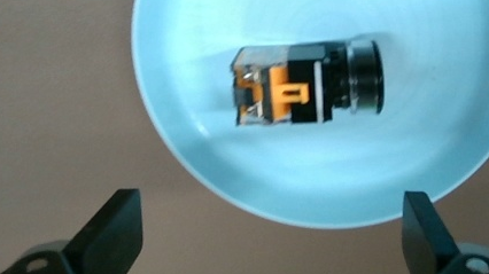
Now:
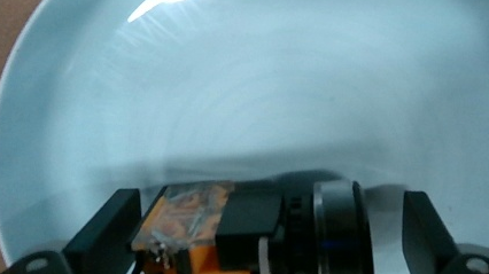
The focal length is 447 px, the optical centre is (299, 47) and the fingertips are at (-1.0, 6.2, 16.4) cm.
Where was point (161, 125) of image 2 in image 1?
[241, 4]
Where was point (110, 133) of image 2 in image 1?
[206, 9]
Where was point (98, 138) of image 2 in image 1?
[198, 12]
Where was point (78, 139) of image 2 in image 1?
[185, 12]
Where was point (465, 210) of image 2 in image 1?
[443, 70]
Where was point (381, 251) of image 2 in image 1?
[388, 87]
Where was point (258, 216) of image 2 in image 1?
[313, 51]
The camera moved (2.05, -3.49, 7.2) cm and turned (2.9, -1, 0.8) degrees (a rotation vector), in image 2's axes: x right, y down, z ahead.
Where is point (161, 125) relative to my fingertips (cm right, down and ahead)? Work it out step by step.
Same point in image 1: (241, 4)
Lens distortion: small
Without the rotation = (241, 4) rotated by (-2.9, 1, -0.8) degrees = (249, 28)
Disparity in y = 28 - 125 = -97 px
Pixels from centre = 28 - 47 = -19 px
Depth = (focal length * move down - pixels from centre * move ahead) / disparity = (447 * (-3.49) - (-19) * 7.2) / (-97) = (-1560.03 - (-136.8)) / (-97) = -1423.23 / (-97) = 14.7 cm
Right of the camera = (x - centre x) * depth / focal length = (161 - 299) * 14.7 / 447 = -4.5 cm
Down from the camera = (y - centre y) * depth / focal length = (125 - 47) * 14.7 / 447 = 2.6 cm
Offset = (right, down, depth) - fingertips = (-4.5, 2.6, 14.7) - (-1.0, 6.2, 16.4) = (-3.5, -3.6, -1.7) cm
Between the fingers? no
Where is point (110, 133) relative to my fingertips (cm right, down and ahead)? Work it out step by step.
Same point in image 1: (206, 9)
Lens distortion: small
Without the rotation = (206, 9) rotated by (-2.9, 1, -0.8) degrees = (214, 33)
Disparity in x = 214 - 110 = 104 px
Pixels from centre = 214 - 299 = -85 px
Depth = (focal length * move right - pixels from centre * move ahead) / disparity = (447 * 2.05 - (-85) * 7.2) / 104 = (916.35 - (-612)) / 104 = 1528.35 / 104 = 14.7 cm
Right of the camera = (x - centre x) * depth / focal length = (110 - 299) * 14.7 / 447 = -6.2 cm
Down from the camera = (y - centre y) * depth / focal length = (133 - 47) * 14.7 / 447 = 2.8 cm
Offset = (right, down, depth) - fingertips = (-6.2, 2.8, 14.7) - (-1.0, 6.2, 16.4) = (-5.2, -3.4, -1.7) cm
Between the fingers? no
